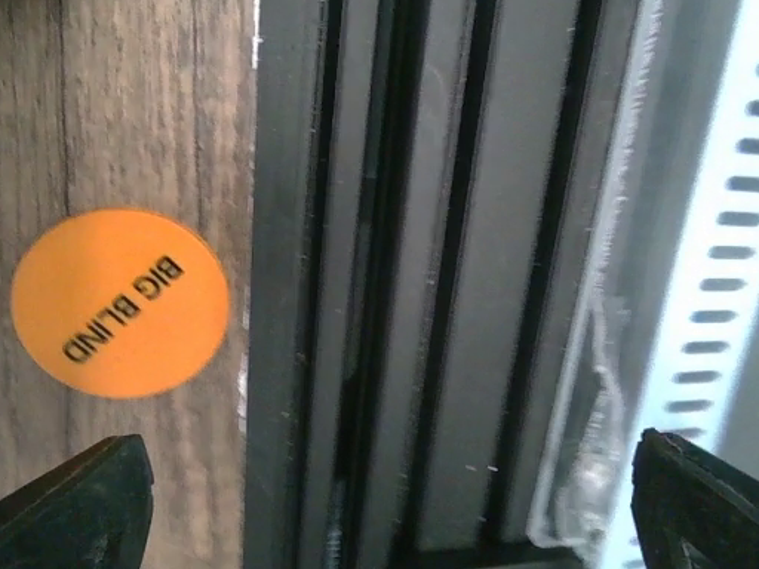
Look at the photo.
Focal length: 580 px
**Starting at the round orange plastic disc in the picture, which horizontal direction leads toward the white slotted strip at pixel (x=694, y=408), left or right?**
right

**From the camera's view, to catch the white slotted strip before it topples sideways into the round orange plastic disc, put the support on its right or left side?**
left

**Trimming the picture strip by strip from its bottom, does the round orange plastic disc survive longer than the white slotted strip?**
yes

